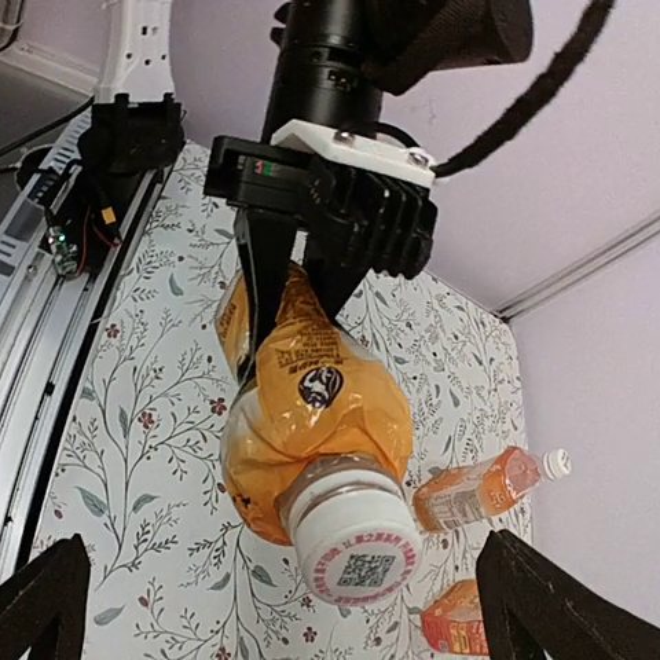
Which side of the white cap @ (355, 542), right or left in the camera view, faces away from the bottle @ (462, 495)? left
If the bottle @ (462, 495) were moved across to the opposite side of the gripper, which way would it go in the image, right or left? left
